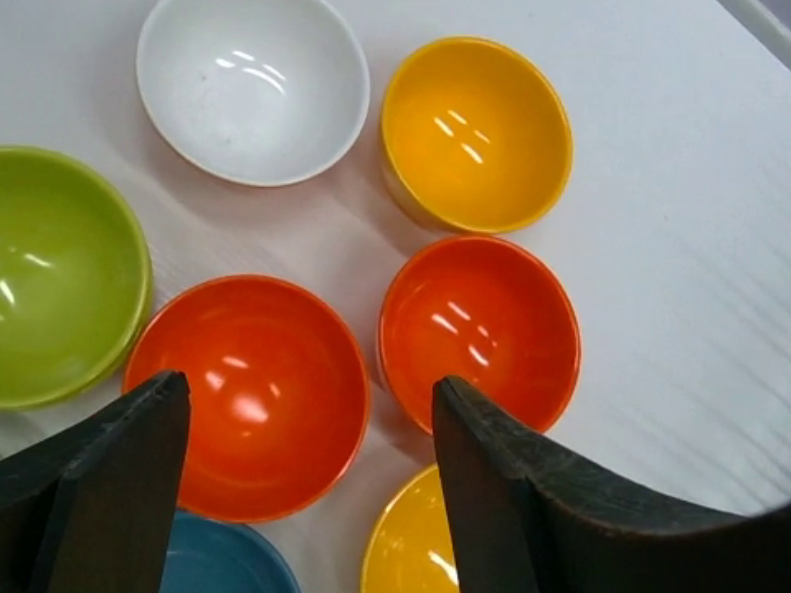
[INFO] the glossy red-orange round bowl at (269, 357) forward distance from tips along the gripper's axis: 104 mm
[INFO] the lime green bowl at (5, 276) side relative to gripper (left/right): left
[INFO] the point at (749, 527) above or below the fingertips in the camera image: below
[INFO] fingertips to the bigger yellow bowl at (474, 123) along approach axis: 243 mm
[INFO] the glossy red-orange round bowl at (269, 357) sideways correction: left: 27 mm
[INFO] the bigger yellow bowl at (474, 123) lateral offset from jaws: right: 86 mm
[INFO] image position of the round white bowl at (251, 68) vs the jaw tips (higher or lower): higher
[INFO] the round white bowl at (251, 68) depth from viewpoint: 361 mm
